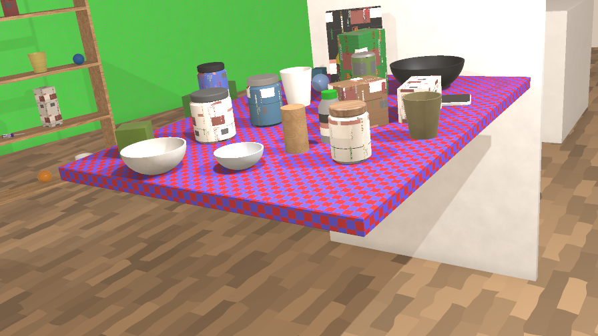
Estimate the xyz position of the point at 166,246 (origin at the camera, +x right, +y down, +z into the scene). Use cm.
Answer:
(-50.6, 30.0, 226.0)

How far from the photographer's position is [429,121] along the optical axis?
1.089 meters

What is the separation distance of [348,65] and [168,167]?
55.1 centimetres

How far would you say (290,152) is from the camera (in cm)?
110.8

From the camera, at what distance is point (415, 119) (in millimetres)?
1092

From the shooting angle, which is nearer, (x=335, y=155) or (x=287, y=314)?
(x=335, y=155)

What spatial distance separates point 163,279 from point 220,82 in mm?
881

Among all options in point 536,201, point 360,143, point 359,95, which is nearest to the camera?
point 360,143

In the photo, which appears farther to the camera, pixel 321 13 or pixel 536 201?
pixel 321 13

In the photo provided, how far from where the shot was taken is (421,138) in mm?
1105

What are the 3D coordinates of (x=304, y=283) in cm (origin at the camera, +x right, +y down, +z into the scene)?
(1.6, 36.9, 189.6)

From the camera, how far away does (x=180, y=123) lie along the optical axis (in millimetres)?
1431

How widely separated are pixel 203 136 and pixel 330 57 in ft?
1.845

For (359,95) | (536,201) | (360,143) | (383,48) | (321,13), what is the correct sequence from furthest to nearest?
(321,13), (536,201), (383,48), (359,95), (360,143)

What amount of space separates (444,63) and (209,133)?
2.224ft

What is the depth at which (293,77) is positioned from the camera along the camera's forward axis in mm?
1416

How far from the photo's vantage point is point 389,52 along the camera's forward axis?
177.7 centimetres

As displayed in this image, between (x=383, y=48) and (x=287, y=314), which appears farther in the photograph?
(x=287, y=314)

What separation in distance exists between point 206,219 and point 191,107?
129.7 centimetres

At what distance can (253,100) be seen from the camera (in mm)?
1291

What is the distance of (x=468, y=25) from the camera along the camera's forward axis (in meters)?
1.620

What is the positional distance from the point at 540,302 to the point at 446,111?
72.7cm

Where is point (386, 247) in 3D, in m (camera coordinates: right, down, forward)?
(0.298, 0.271, 2.027)
